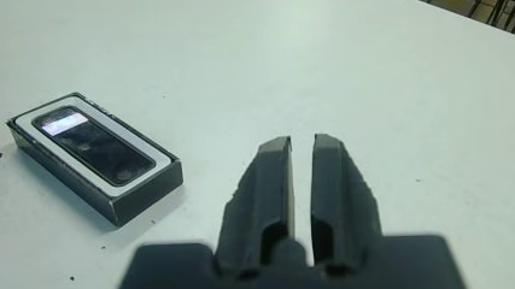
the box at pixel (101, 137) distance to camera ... 22.9 cm
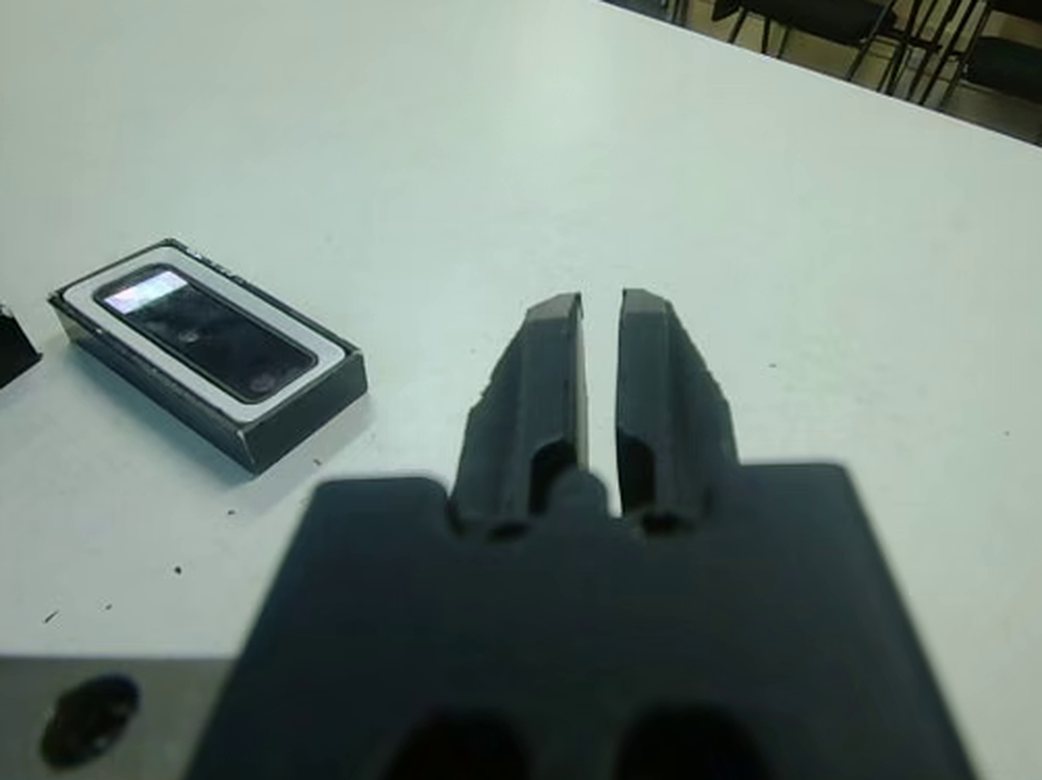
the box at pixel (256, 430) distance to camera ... 19.4 cm
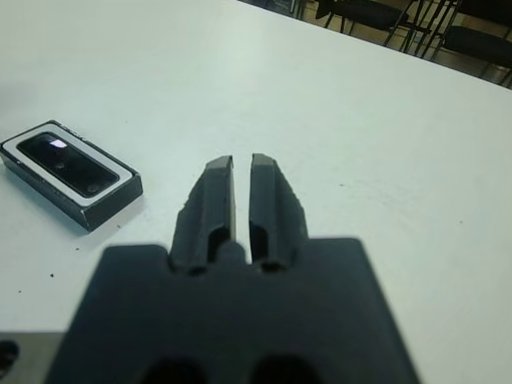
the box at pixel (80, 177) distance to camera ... 21.2 cm
